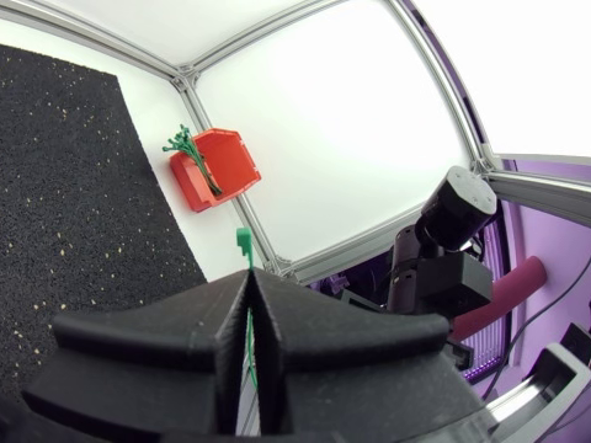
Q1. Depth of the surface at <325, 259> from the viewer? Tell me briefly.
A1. Roughly 0.837 m from the viewpoint.

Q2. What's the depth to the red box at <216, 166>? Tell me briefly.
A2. Close to 0.718 m.

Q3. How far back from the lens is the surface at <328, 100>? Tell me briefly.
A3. Maybe 0.767 m.

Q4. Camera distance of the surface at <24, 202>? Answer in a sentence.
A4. It's about 0.180 m away.

